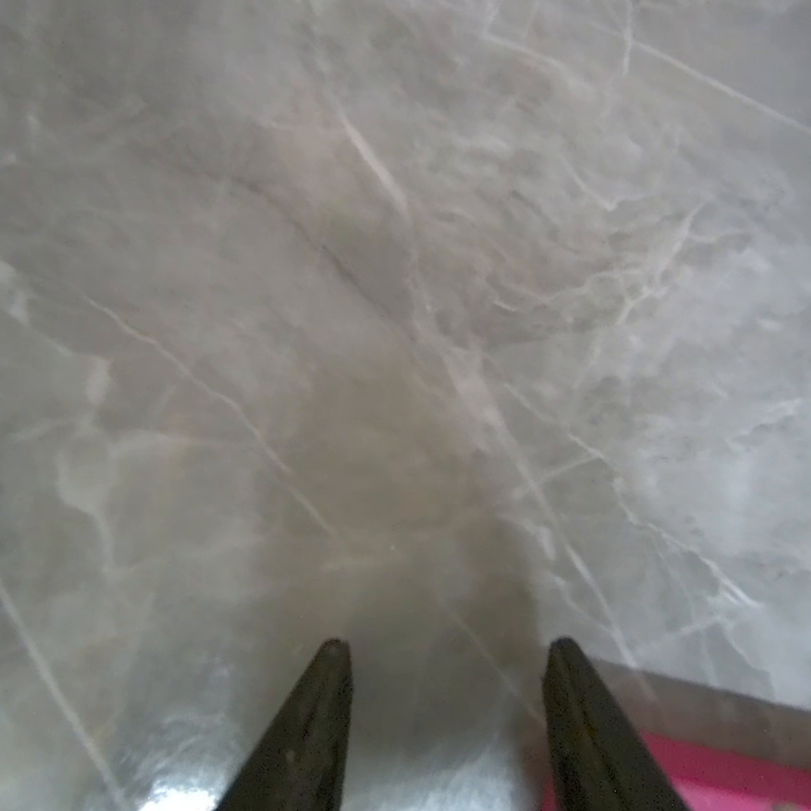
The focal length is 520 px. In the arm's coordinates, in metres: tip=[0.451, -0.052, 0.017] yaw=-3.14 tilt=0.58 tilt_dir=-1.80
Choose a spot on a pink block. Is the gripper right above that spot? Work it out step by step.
Pink block: at (760, 804)
Going straight down, the gripper lands at: (443, 660)
Error right in the image: about 0.056 m
Error up in the image: about -0.022 m
Image right, in the arm's axes = (cos(yaw), sin(yaw)) = (cos(-3.14), sin(-3.14)) = (-1.000, -0.002)
Image up, in the arm's axes = (-sin(yaw), cos(yaw)) = (0.002, -1.000)
Move = error right * image right + error up * image up = 0.056 * (-1.000, -0.002) + (-0.022) * (0.002, -1.000) = (-0.056, 0.022) m
Goal = tip + move = (0.451, -0.052) + (-0.056, 0.022) = (0.395, -0.030) m
Length of the move = sqrt((-0.056)^2 + 0.022^2) = 0.060 m
Lined up (within 0.02 m)? 0.060 >= 0.02, so no
